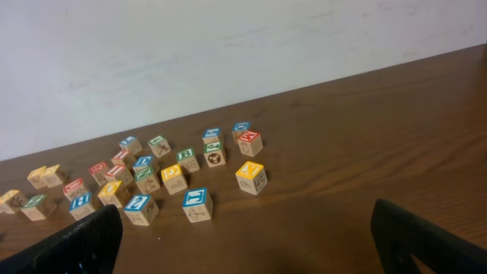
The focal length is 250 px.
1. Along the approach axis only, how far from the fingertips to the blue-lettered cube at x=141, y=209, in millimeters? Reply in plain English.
Still 183 millimeters.
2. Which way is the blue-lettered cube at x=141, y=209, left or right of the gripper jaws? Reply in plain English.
For the blue-lettered cube at x=141, y=209, it's left.
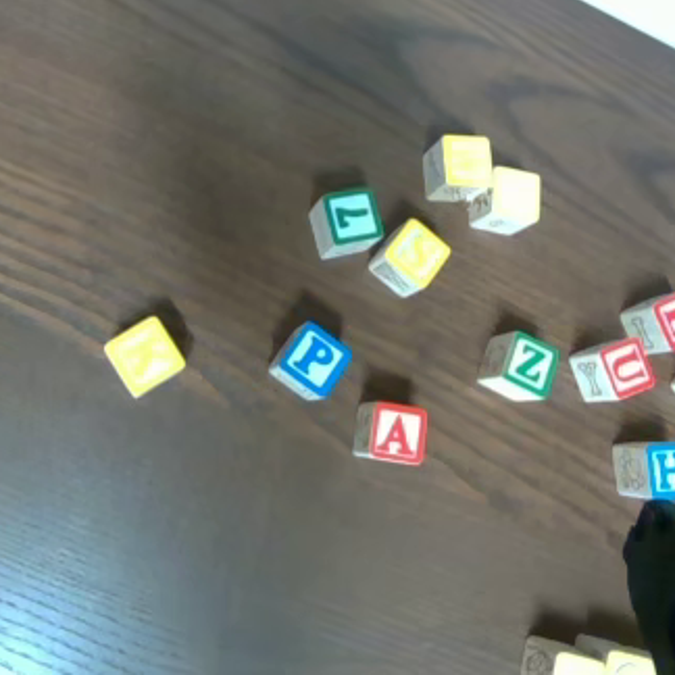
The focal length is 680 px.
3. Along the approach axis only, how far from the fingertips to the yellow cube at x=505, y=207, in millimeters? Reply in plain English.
Still 307 millimeters.
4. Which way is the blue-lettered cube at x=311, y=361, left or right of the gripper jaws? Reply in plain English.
For the blue-lettered cube at x=311, y=361, it's right.
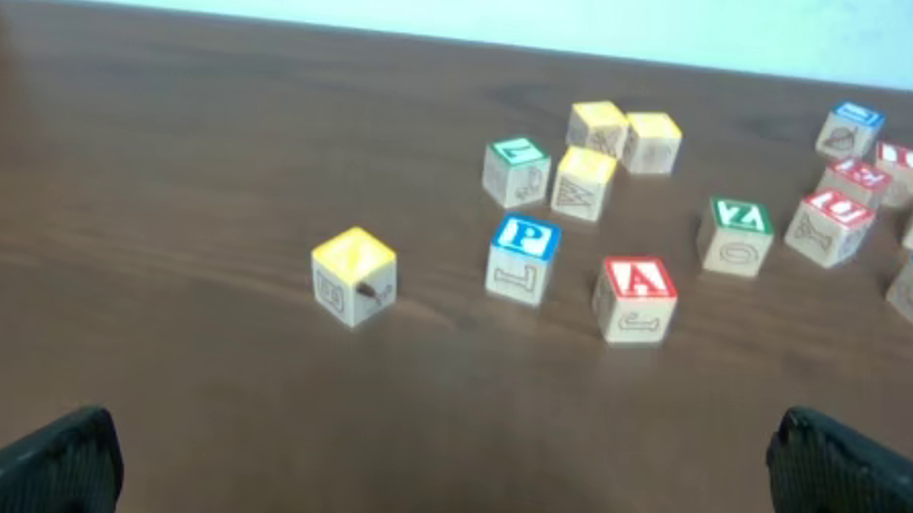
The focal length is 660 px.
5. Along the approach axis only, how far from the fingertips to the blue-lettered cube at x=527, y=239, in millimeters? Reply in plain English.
Still 220 millimeters.
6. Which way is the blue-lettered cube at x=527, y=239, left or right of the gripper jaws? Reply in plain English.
For the blue-lettered cube at x=527, y=239, it's right.
